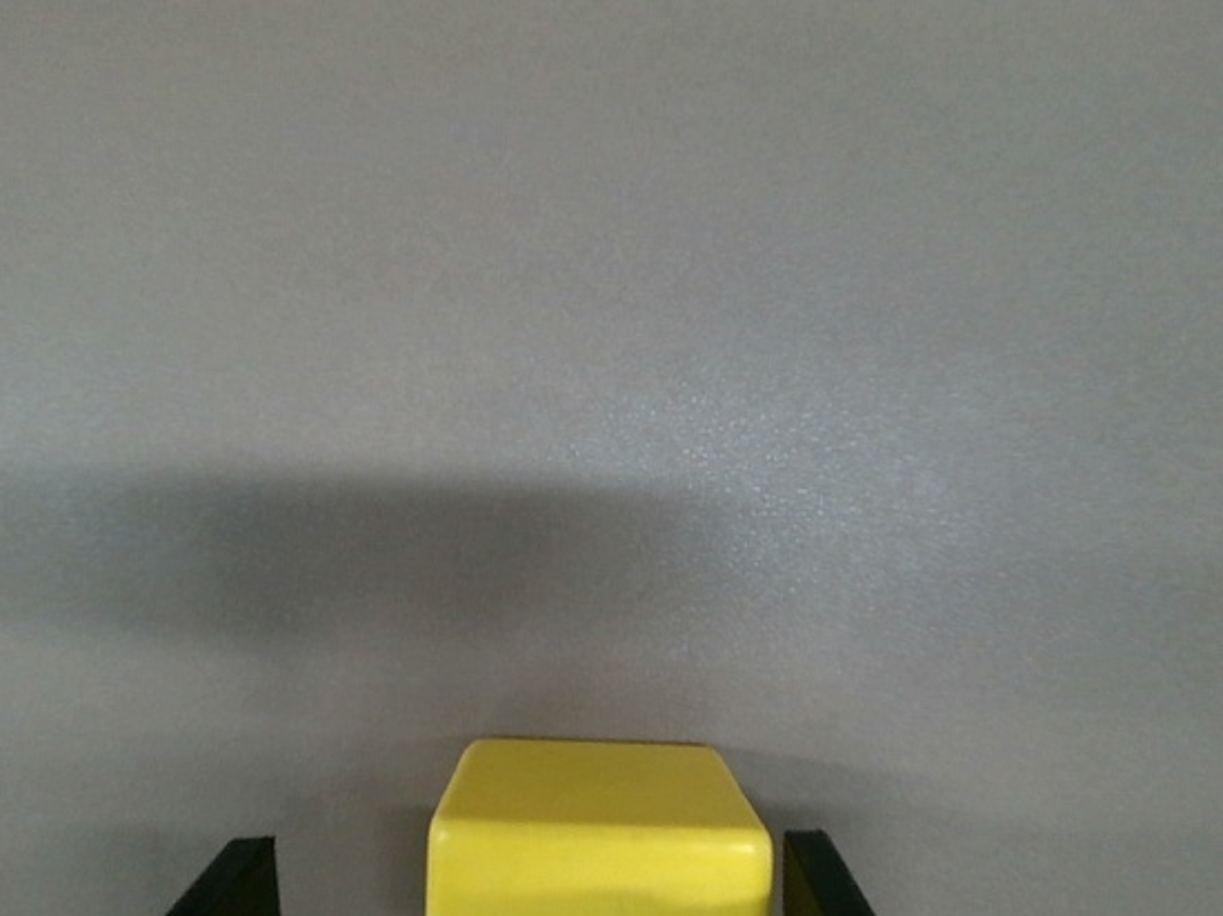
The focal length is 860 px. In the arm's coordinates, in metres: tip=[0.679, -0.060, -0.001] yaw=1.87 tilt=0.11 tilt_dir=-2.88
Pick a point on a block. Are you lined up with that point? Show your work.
Block: pixel (599, 890)
Where the gripper would land: (531, 850)
Error right in the image ≈ 0.011 m
Error up in the image ≈ 0.009 m, ignoring height (the point only appears below the landing spot because of the viewpoint)
Image right, in the arm's axes = (cos(yaw), sin(yaw)) = (cos(1.87), sin(1.87)) = (-0.295, 0.956)
Image up, in the arm's axes = (-sin(yaw), cos(yaw)) = (-0.956, -0.295)
Move = error right × image right + error up × image up = 0.011 × (-0.295, 0.956) + 0.009 × (-0.956, -0.295) = (-0.012, 0.008) m
Goal = tip + move = (0.679, -0.060) + (-0.012, 0.008) = (0.667, -0.052) m
Length of the move = √((-0.012)² + 0.008²) = 0.014 m
Lined up (within 0.02 m)? 0.014 < 0.02, so yes
